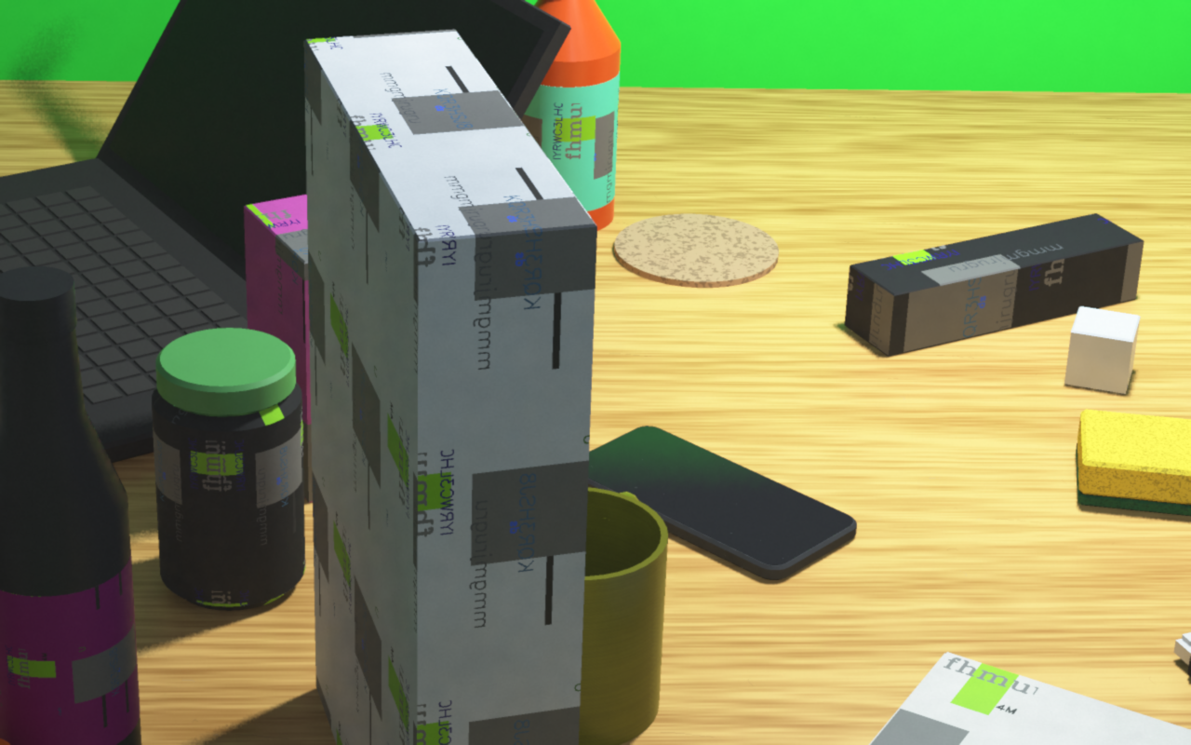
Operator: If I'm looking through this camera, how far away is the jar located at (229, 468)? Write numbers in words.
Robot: One hundred fourteen centimetres.
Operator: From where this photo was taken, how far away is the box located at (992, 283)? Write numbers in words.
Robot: One hundred forty-five centimetres.
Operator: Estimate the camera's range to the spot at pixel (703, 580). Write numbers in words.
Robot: One hundred twenty-two centimetres.
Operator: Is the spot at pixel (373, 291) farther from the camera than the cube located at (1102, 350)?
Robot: No.
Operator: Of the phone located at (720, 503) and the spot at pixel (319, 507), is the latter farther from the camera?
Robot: No.
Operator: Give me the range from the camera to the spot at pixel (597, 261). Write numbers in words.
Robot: One hundred fifty-four centimetres.
